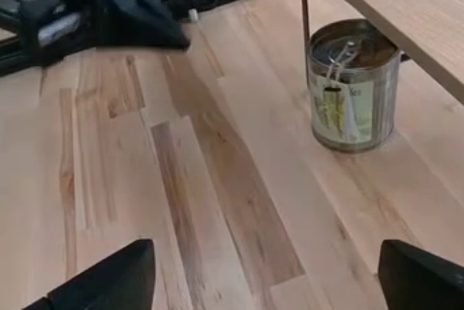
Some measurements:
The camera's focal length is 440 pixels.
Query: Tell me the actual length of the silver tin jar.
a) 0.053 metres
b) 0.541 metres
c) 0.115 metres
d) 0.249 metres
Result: c
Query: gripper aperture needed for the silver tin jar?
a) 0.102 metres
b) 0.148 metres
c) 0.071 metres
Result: c
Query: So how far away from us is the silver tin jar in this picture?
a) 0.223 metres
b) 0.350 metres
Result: b
